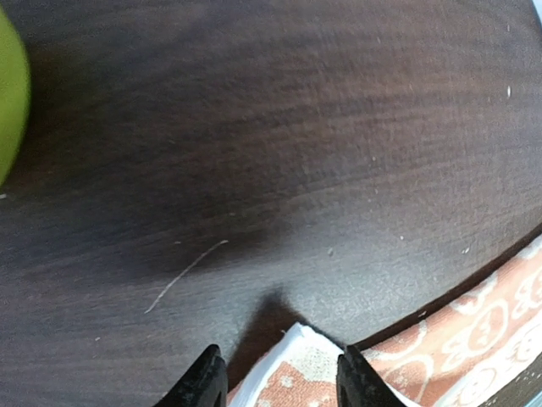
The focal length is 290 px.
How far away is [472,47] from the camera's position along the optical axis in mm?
128

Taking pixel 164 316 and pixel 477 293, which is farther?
pixel 477 293

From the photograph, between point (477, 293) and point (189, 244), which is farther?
point (477, 293)

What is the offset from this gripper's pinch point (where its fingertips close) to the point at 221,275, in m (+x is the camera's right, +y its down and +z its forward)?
(-0.027, -0.024, 0.033)

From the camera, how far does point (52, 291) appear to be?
0.112 metres

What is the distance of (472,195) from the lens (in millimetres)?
144

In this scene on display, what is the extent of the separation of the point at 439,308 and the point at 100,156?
20.5 cm

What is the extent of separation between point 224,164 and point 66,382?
16.7 cm

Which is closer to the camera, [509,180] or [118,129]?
[118,129]

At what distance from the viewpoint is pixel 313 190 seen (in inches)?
4.97

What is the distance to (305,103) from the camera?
0.119 metres

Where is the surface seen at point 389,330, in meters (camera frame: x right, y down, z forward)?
(0.065, 0.070, 0.150)

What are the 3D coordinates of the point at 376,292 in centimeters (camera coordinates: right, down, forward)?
(5.3, 4.3, 14.3)

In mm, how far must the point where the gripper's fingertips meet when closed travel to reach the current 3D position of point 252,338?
45

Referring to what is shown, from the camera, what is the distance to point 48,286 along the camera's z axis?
0.111 metres

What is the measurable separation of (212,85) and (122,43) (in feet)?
0.158

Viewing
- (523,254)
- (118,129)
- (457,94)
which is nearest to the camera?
(118,129)

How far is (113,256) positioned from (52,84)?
8.8cm

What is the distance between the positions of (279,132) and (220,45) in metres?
0.047

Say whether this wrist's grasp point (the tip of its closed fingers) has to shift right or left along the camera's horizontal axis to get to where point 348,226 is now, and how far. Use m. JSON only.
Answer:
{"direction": "right", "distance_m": 0.032}

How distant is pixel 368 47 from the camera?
119 mm

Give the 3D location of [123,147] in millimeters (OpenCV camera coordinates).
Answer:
(-67, -28, 108)

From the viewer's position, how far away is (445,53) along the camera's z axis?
12.6 centimetres

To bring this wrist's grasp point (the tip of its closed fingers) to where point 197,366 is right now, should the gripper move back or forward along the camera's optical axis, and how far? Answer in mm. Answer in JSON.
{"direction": "back", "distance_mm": 18}

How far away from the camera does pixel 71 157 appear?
0.104 meters

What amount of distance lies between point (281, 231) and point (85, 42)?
0.130 meters

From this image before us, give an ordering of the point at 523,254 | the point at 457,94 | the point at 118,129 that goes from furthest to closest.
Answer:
the point at 523,254
the point at 457,94
the point at 118,129
